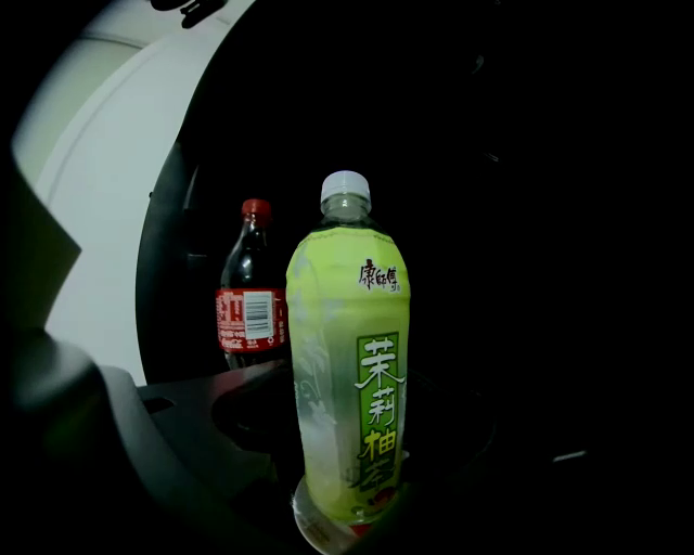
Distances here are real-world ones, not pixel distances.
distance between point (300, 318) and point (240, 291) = 72 millimeters
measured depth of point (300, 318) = 67 millimeters
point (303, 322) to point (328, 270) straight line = 24 millimeters
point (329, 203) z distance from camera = 97 millimeters
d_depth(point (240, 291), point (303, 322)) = 40 millimeters
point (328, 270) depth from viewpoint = 64 millimeters
